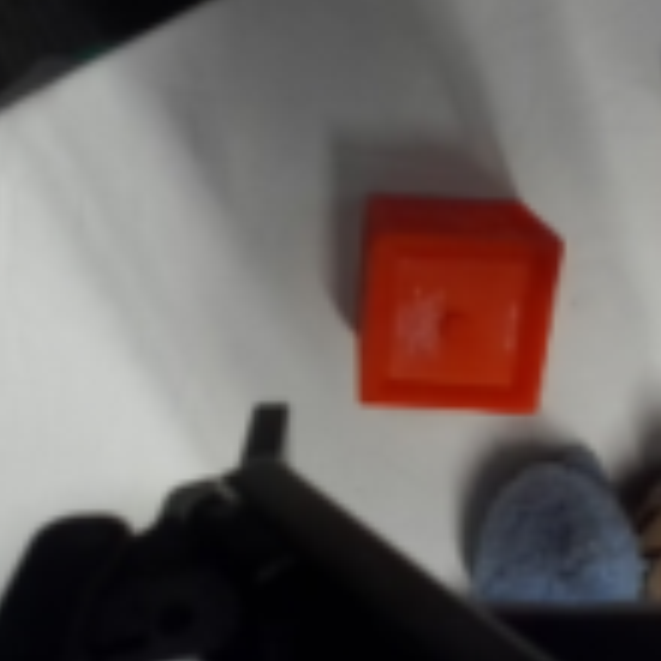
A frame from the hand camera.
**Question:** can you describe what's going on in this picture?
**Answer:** a bright red-orange cube sits on a pale surface with soft shadows around it. a fuzzy blue-grey rounded object is near the lower right, with a bit of something brownish at the edge beside it. dark gripper parts cover much of the bottom, and the whole shot is a bit blurry.

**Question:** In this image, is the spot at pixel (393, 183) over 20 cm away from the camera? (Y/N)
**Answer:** Y

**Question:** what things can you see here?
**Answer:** a red-orange cube, a blue-grey rounded object, part of something brownish, a pale surface and black gripper parts

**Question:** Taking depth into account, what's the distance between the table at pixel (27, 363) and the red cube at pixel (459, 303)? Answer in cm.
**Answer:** 16.8

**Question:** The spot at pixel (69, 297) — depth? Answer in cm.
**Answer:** 26.9

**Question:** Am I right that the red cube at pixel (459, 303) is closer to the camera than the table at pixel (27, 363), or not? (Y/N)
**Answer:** Y

